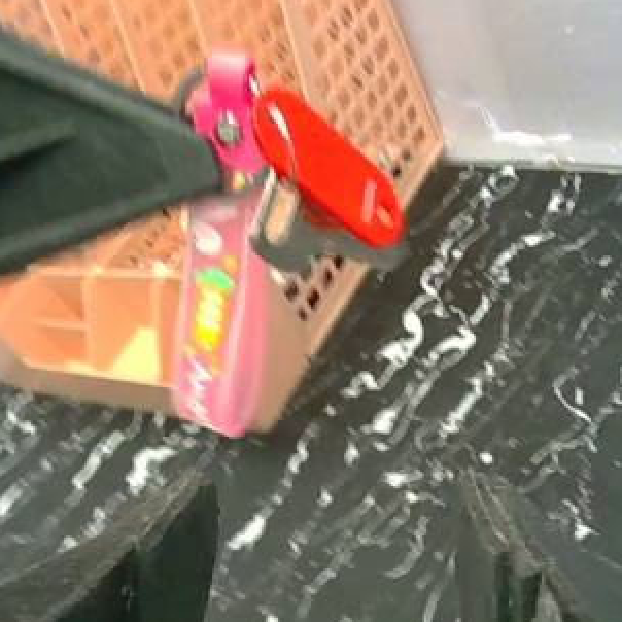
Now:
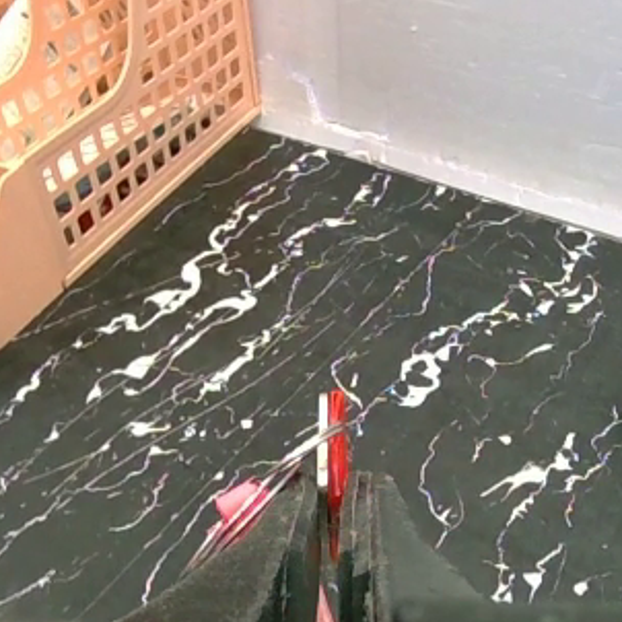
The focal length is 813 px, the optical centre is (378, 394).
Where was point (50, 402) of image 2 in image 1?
[317, 468]
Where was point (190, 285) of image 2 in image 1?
[414, 334]
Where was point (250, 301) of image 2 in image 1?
[469, 338]
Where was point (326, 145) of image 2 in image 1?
[512, 158]
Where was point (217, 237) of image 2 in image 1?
[429, 282]
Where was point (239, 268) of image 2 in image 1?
[455, 308]
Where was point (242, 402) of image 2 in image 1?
[479, 438]
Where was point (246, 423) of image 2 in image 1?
[486, 458]
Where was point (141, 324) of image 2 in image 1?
[379, 382]
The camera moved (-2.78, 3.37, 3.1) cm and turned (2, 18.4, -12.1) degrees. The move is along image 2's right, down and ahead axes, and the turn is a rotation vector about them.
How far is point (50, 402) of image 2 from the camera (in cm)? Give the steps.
Same point in image 1: (317, 468)
Lens distortion: small
Without the rotation = (317, 468) rotated by (-2, -18.4, 12.1) degrees = (20, 459)
Shift in y = 459 - 402 = 57 px
Pixels from centre = 459 - 394 = 65 px
Depth = (focal length * move down - pixels from centre * move ahead) / shift = (813 * 3.37 - 65 * 3.1) / 57 = (2739.81 - 201.5) / 57 = 2538.31 / 57 = 44.5 cm
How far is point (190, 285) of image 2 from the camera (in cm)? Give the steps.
Same point in image 1: (414, 334)
Lens distortion: small
Without the rotation = (414, 334) rotated by (-2, -18.4, 12.1) degrees = (159, 342)
Shift in y = 342 - 285 = 57 px
Pixels from centre = 342 - 394 = -52 px
Depth = (focal length * move down - pixels from centre * move ahead) / shift = (813 * 3.37 - (-52) * 3.1) / 57 = (2739.81 - (-161.2)) / 57 = 2901.01 / 57 = 50.9 cm
